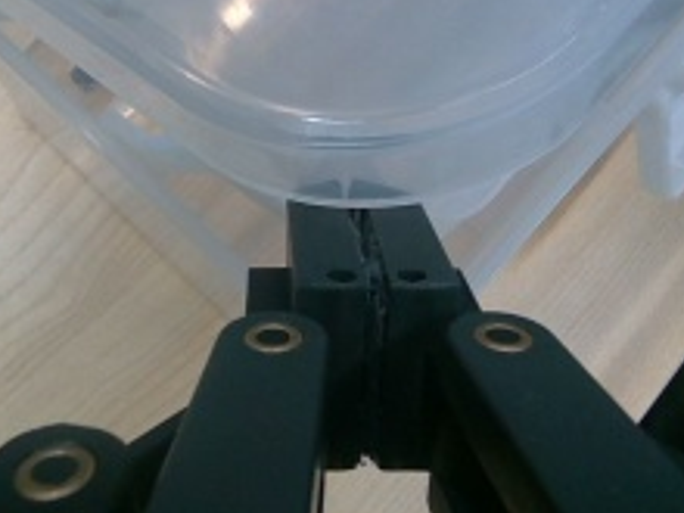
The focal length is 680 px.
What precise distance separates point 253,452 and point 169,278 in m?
0.196

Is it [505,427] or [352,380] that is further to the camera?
[352,380]

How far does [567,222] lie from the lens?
0.281 m

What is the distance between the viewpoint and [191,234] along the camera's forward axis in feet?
0.816

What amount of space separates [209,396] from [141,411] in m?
0.181

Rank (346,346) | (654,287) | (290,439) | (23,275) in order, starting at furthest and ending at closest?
(654,287)
(23,275)
(346,346)
(290,439)

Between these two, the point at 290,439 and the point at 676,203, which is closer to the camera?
the point at 290,439

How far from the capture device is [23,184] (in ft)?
0.811

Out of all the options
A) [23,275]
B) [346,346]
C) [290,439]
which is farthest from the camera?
[23,275]

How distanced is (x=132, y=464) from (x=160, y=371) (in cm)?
18.5

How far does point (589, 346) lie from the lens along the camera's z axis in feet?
0.885

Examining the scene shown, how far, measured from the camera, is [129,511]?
0.060 m

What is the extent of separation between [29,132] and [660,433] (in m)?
0.320

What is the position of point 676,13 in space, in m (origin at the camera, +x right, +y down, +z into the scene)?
(0.091, -0.066, 0.189)

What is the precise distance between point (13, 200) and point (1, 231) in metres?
0.013

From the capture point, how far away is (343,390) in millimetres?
89

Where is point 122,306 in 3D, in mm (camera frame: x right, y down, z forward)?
(-81, 18, 243)

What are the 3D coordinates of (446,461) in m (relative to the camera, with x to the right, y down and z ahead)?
(0.013, 0.025, 0.084)

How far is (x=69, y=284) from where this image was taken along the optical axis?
0.241 metres

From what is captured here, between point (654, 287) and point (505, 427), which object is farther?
point (654, 287)

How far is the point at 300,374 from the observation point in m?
0.072

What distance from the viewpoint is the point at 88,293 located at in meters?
0.242
